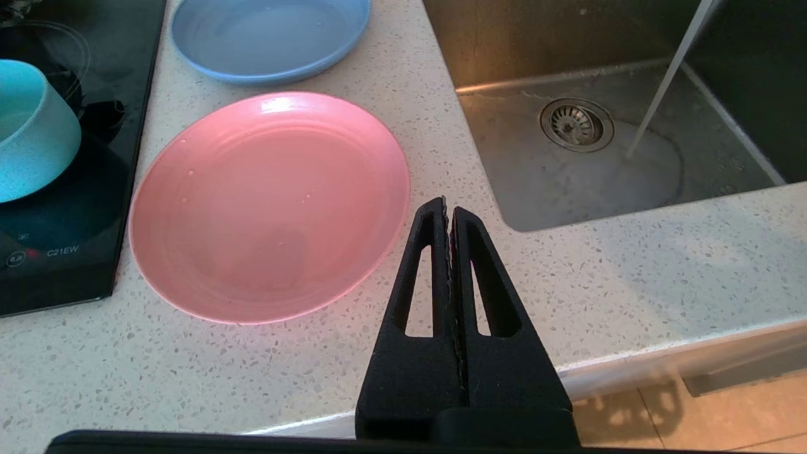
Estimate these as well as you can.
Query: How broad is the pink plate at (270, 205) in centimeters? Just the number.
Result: 19.7
